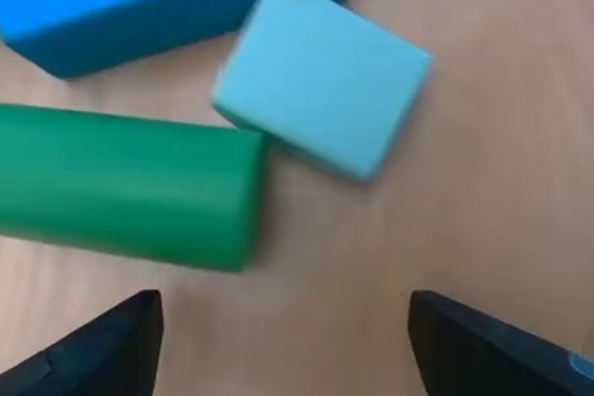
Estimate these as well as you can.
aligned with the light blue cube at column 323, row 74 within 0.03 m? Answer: No.
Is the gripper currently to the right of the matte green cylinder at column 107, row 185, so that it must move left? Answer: Yes.
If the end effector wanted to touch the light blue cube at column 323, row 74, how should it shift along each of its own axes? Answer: 0.007 m to the right, 0.052 m up, 0.006 m forward.
